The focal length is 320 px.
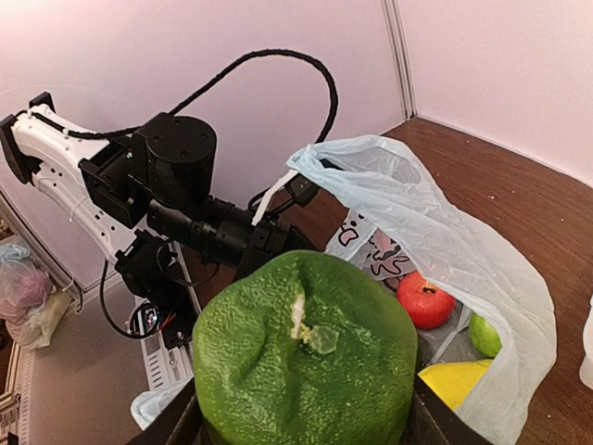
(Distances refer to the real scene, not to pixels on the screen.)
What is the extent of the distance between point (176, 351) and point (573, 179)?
78.8cm

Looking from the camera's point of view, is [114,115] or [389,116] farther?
[389,116]

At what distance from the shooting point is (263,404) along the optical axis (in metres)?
0.062

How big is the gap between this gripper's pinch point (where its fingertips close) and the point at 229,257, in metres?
0.200

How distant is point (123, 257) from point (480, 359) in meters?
0.489

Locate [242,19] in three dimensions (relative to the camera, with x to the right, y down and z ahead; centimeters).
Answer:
(-11.9, -40.7, 54.2)

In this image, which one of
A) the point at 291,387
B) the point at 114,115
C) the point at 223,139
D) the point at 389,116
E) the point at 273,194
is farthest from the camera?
the point at 389,116

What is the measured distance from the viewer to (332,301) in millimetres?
81

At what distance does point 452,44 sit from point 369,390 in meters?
0.768

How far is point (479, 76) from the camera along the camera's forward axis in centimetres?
57.9

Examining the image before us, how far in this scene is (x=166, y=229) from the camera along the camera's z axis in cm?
27.8

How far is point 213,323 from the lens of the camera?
0.247ft

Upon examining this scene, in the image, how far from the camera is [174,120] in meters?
0.237

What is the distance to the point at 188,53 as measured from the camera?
0.526m

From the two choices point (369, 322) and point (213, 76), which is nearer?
point (369, 322)

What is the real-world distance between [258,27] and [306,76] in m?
0.163

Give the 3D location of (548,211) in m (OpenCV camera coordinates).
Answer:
(0.428, -0.015, 0.426)

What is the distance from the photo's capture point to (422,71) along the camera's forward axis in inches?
28.54

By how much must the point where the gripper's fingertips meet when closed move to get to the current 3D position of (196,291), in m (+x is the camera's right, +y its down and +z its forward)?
(-0.189, 0.072, 0.442)

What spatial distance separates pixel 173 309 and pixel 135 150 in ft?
1.114

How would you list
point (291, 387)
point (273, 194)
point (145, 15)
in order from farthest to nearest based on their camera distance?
point (145, 15) → point (273, 194) → point (291, 387)

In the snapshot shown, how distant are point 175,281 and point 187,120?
0.337 m

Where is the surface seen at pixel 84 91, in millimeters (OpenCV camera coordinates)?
(-405, -242, 458)

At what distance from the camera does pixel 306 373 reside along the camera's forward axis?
0.068m

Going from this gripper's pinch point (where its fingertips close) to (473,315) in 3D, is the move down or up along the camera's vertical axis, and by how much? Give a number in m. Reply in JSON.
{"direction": "down", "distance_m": 0.051}

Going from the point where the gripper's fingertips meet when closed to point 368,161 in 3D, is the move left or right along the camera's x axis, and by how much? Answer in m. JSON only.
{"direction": "right", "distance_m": 0.052}

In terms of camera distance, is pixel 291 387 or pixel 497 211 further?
pixel 497 211
